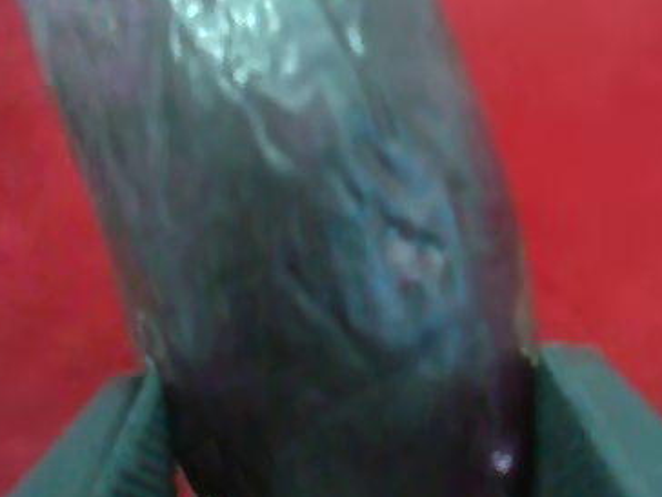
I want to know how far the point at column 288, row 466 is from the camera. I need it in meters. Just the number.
0.103
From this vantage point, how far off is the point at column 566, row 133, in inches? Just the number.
13.3
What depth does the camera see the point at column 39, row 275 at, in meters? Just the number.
0.389
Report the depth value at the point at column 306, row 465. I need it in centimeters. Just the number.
10.2
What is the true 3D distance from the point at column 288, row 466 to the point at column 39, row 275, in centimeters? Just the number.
30.1
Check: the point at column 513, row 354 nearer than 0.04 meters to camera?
No
